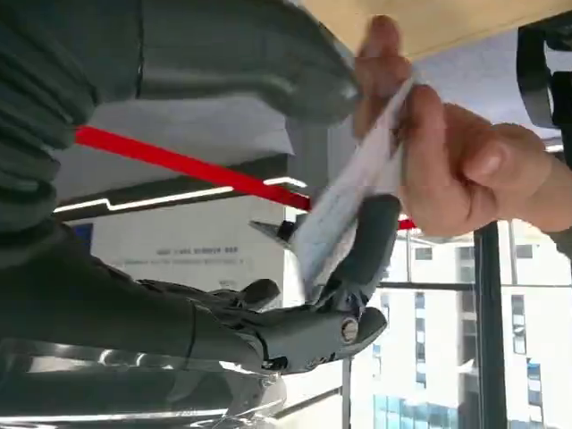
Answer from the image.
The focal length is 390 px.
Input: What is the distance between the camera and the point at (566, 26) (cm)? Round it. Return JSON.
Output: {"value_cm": 70}
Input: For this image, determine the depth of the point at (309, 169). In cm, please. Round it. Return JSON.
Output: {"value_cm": 130}
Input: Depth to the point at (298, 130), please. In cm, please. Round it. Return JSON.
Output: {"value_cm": 136}
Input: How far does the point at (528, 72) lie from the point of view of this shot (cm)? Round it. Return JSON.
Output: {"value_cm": 78}
